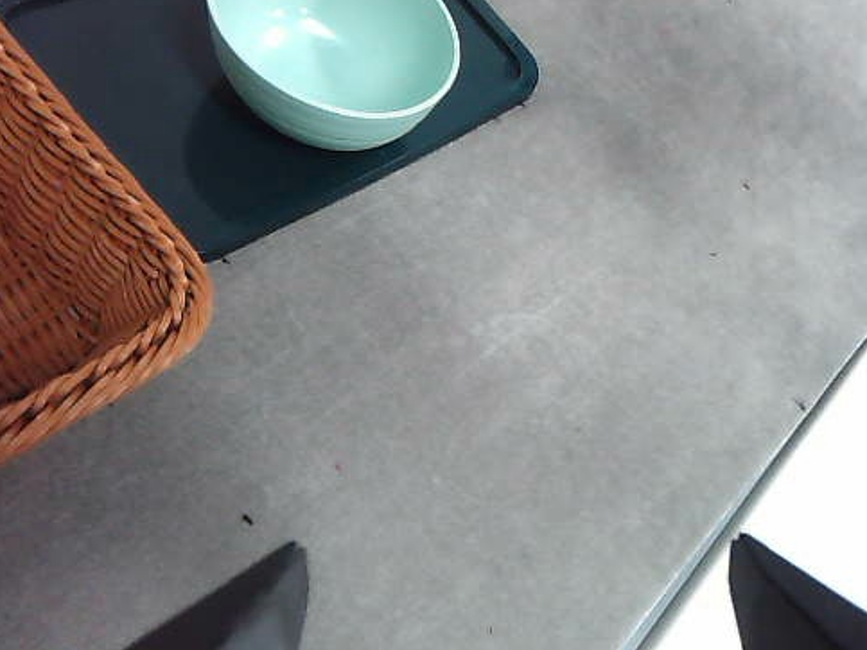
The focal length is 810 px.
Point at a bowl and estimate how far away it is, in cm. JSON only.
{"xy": [331, 40], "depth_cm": 45.2}
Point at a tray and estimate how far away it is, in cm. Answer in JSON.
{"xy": [131, 40], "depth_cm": 40.5}
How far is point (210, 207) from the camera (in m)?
0.382
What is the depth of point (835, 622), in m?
0.093
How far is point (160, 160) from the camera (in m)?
0.383
